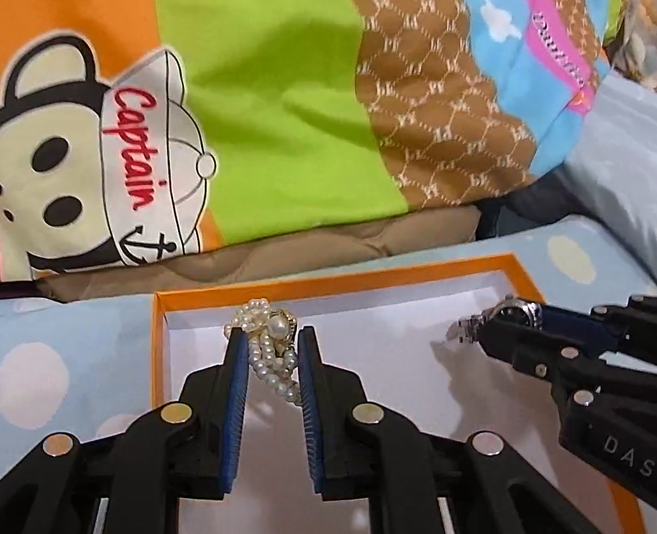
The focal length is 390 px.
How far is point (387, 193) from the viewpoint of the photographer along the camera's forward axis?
1.021 ft

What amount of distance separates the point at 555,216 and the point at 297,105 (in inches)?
12.69

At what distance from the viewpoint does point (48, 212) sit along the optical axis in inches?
7.54

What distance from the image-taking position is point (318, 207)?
0.288 meters

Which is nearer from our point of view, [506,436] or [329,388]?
[329,388]

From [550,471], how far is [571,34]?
0.562 meters

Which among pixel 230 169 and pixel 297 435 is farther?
pixel 230 169

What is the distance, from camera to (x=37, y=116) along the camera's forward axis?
17.5cm

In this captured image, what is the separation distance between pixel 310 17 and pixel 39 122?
0.646 ft

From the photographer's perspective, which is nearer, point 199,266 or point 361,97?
point 199,266

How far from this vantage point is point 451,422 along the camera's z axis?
0.181m

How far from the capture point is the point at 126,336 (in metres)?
0.181

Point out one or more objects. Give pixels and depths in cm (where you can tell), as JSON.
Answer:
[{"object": "pale blue pillow", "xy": [655, 179]}, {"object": "orange box", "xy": [337, 282], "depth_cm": 19.8}, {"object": "striped cartoon-monkey quilt", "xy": [208, 45], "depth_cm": 22.0}, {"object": "pearl bracelet", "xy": [269, 352]}]

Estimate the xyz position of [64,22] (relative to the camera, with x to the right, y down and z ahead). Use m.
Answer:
(-0.159, -0.151, 0.168)

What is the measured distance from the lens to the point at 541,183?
39.6 centimetres

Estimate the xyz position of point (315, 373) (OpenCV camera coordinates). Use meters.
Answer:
(-0.003, 0.026, 0.093)

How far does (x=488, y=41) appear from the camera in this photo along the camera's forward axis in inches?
13.15

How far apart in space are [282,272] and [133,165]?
0.130 m
